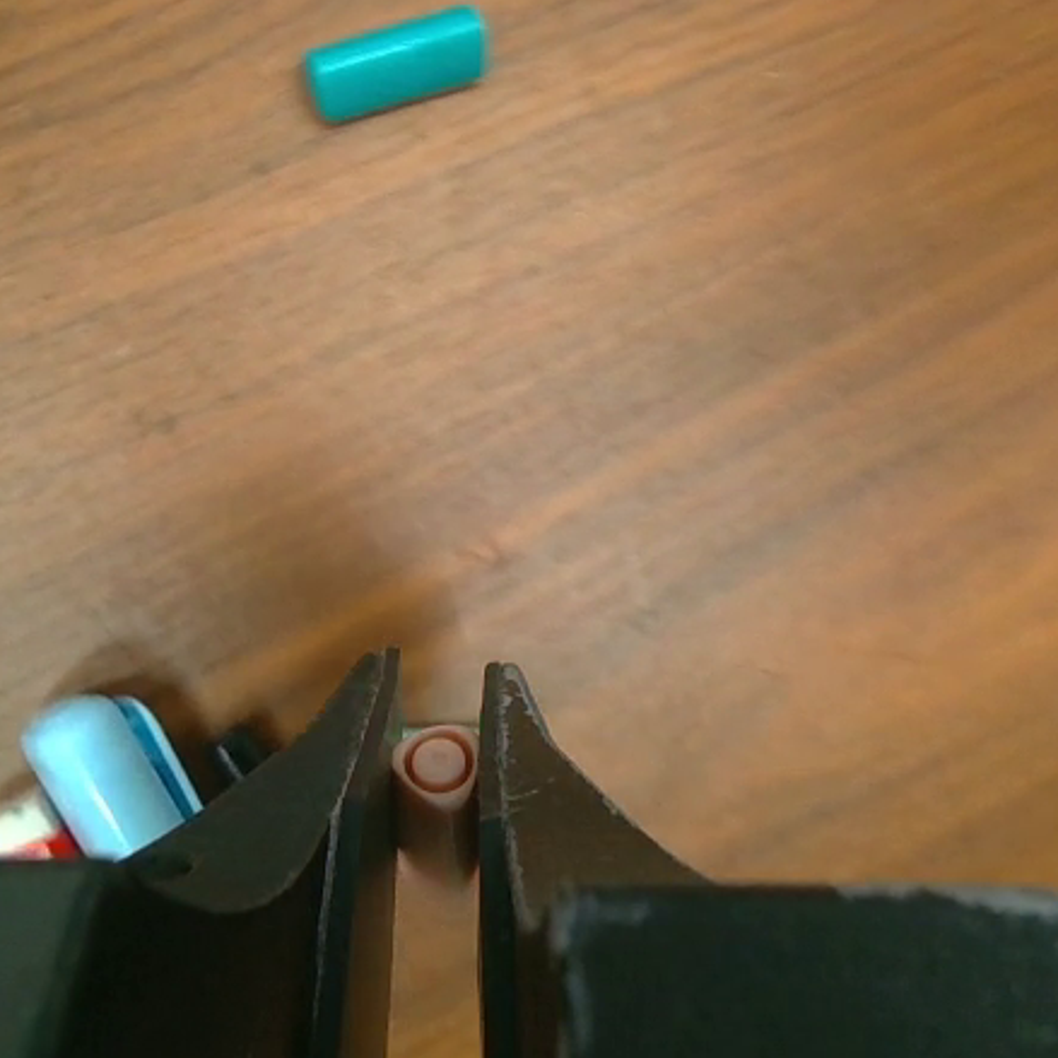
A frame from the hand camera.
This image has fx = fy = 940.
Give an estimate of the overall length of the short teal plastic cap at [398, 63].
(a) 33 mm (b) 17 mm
(a) 33 mm
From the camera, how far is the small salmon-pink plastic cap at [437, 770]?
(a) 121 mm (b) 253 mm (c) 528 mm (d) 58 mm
(a) 121 mm
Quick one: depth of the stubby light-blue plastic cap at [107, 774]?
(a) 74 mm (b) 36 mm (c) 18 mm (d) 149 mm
(d) 149 mm
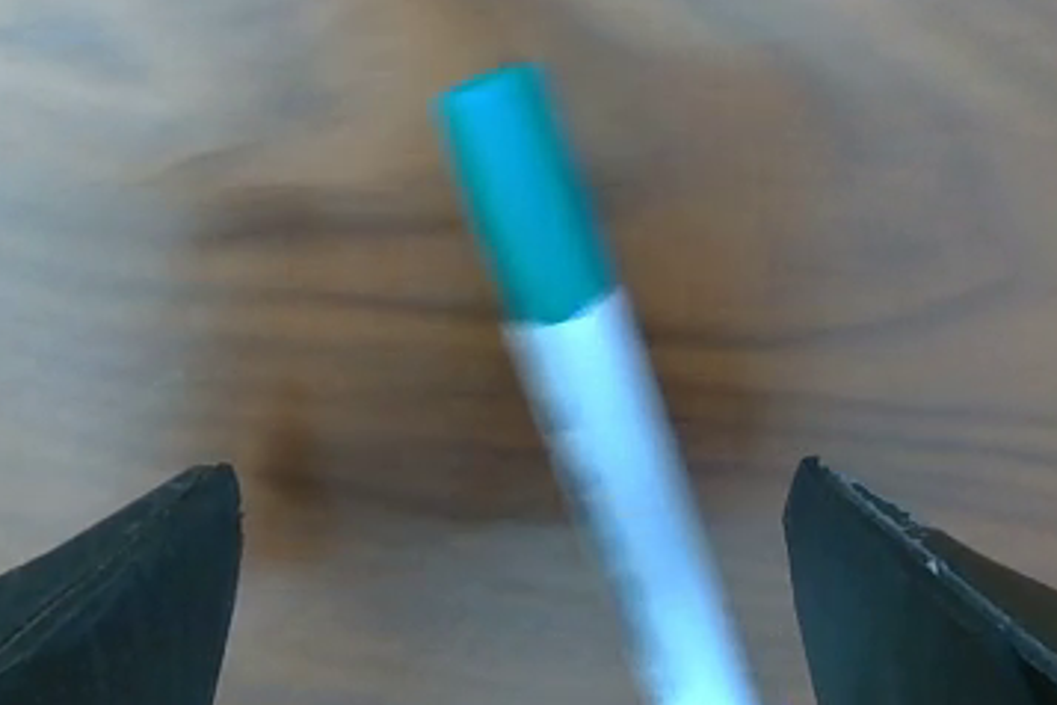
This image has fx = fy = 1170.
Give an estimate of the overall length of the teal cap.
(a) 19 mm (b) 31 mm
(b) 31 mm
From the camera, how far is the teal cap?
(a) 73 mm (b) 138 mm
(b) 138 mm
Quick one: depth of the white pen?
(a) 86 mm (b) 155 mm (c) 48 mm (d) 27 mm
(b) 155 mm
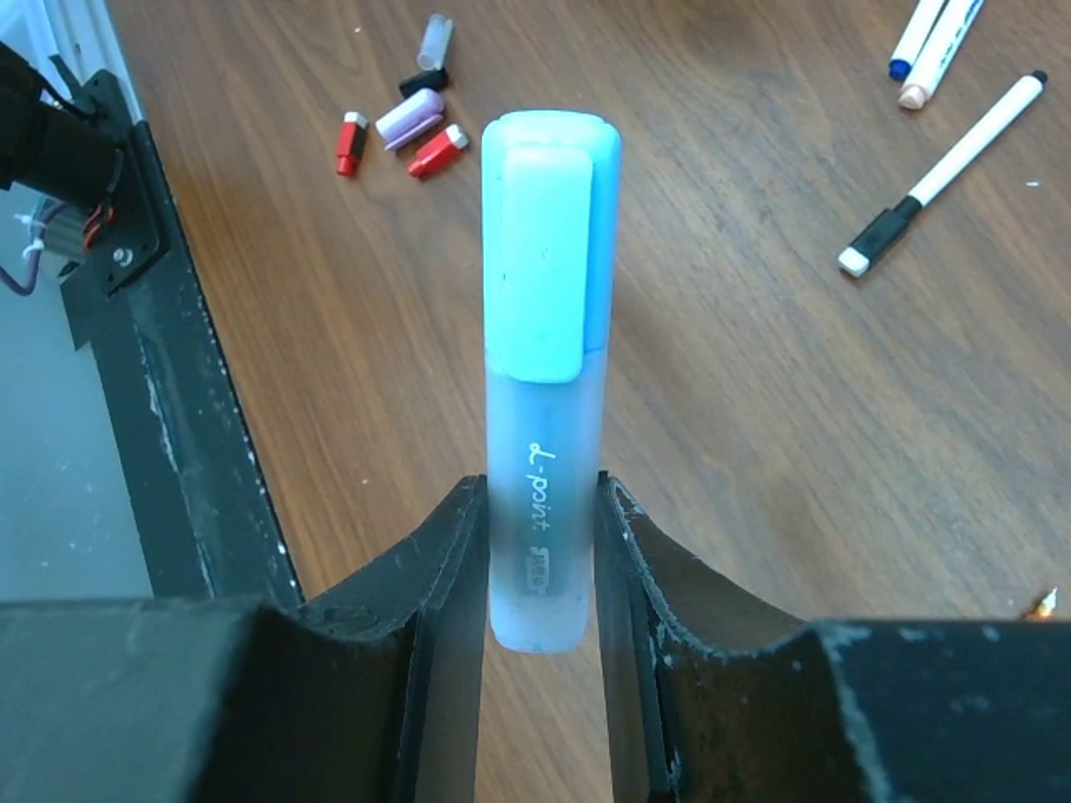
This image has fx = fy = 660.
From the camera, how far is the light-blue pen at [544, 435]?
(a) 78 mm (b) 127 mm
(b) 127 mm
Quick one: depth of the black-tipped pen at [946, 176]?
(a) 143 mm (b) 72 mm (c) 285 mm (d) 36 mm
(c) 285 mm
